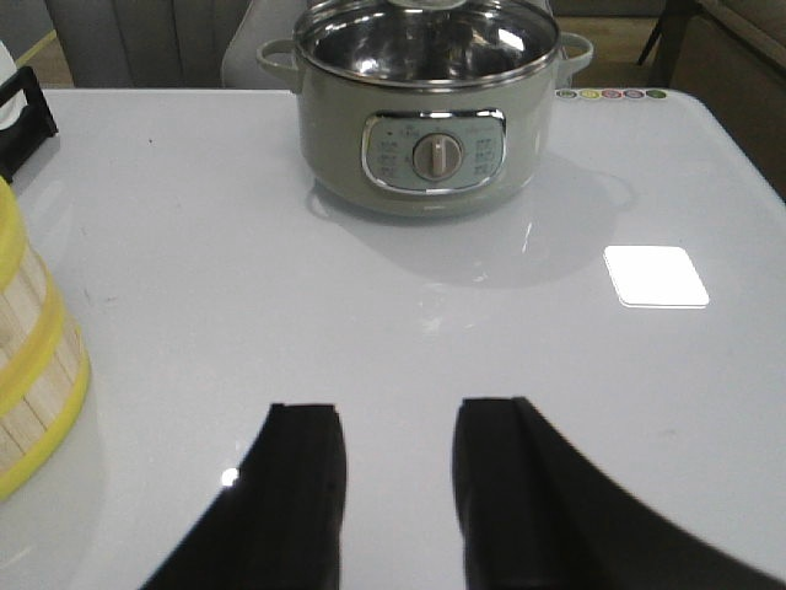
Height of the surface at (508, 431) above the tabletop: 25 cm
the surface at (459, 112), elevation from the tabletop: 12 cm
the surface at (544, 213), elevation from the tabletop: 0 cm
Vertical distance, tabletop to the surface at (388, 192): 5 cm
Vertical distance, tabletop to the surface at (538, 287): 0 cm
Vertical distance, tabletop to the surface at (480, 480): 26 cm
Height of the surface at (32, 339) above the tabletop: 7 cm
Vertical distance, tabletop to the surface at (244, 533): 26 cm
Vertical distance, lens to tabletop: 34 cm
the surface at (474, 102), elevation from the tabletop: 12 cm
